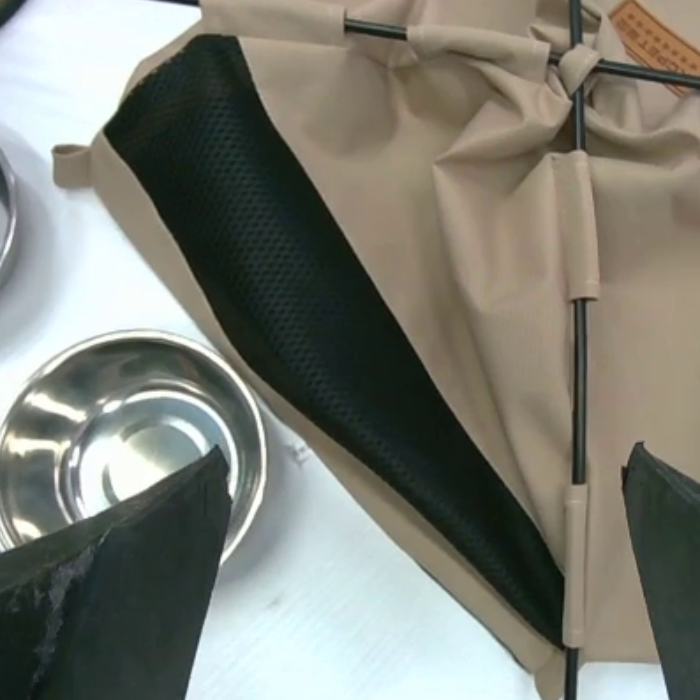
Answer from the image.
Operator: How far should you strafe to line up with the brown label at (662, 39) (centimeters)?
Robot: right: 12.4 cm
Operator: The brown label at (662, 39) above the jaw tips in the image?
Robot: yes
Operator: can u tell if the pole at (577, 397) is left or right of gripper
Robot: right
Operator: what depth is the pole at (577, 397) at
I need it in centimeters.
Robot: 33.1 cm
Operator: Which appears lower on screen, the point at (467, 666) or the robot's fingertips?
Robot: the point at (467, 666)
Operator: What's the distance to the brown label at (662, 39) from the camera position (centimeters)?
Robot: 38.4 cm
